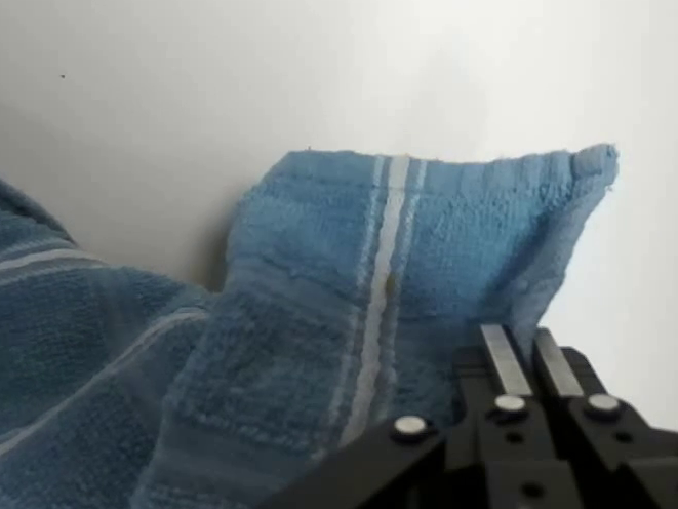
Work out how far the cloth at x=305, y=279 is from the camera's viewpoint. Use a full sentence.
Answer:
Measured from the camera, the cloth at x=305, y=279 is 7 in away.
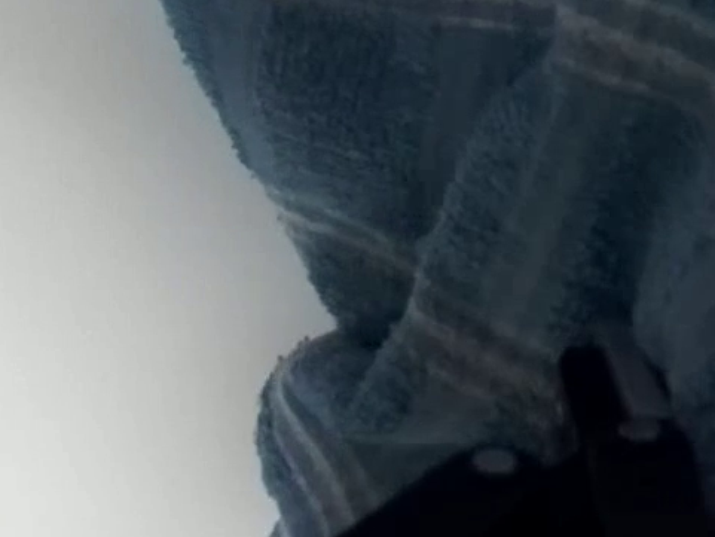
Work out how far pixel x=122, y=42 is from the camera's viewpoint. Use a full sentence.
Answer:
Measured from the camera, pixel x=122, y=42 is 13 in away.
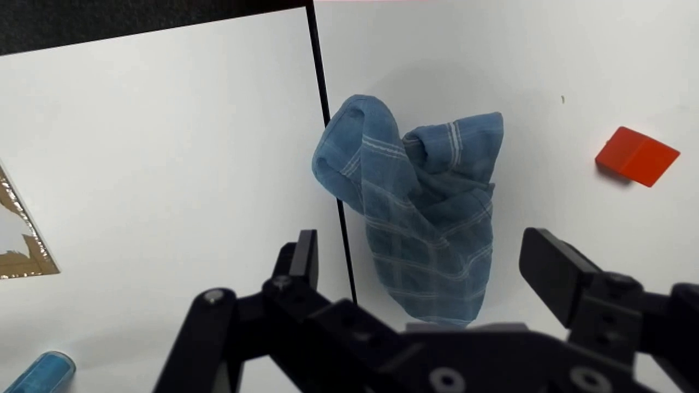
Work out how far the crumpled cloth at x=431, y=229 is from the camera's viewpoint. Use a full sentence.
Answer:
Measured from the camera, the crumpled cloth at x=431, y=229 is 18 in away.
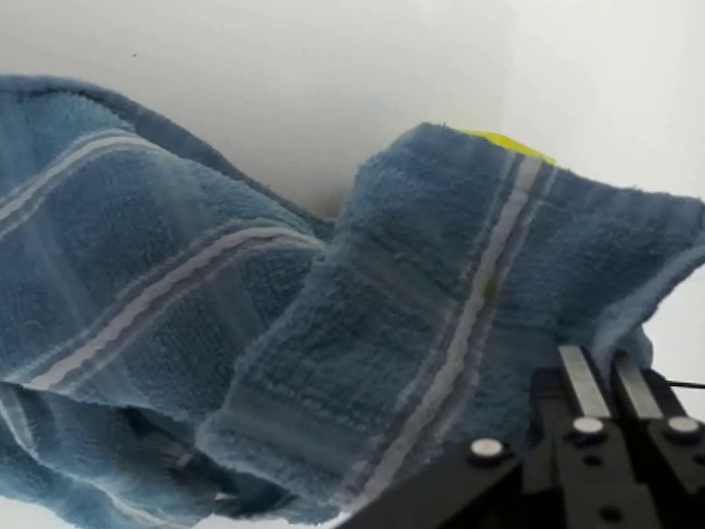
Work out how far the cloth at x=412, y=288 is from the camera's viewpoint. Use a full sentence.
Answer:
Measured from the camera, the cloth at x=412, y=288 is 7 in away.
